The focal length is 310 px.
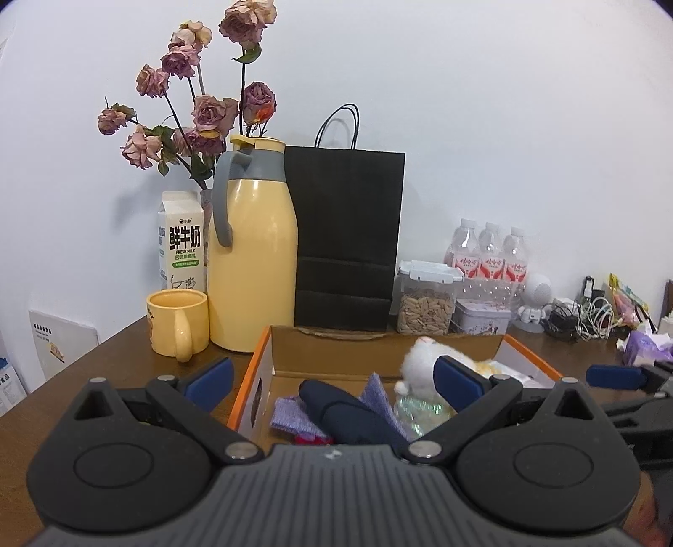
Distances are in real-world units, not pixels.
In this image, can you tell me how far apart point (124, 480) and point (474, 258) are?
2.222 feet

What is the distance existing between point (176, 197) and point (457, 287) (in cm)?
53.2

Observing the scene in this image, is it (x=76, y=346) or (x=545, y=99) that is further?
(x=76, y=346)

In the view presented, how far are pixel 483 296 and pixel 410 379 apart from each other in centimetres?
44.7

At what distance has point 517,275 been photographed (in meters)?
0.61

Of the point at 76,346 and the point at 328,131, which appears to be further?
the point at 76,346

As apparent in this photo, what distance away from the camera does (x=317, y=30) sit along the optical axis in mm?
553

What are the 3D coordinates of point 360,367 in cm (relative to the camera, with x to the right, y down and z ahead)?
(3.3, 11.2, 39.7)

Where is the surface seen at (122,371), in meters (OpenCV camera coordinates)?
(-0.285, 0.121, 0.339)

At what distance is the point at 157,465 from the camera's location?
4.8cm

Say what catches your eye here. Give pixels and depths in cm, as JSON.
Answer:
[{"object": "dark blue roll", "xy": [337, 410], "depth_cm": 24.8}, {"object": "yellow thermos jug", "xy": [253, 257], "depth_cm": 42.3}, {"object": "purple cloth", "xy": [290, 415], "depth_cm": 26.9}]

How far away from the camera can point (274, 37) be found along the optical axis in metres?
0.56

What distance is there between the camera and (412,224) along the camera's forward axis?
2.140ft

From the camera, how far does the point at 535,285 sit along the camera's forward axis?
1.996 feet

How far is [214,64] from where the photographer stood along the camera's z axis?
57.7 centimetres

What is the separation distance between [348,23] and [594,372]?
78.2cm

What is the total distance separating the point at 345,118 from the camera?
1.974ft

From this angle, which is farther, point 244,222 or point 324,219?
point 324,219
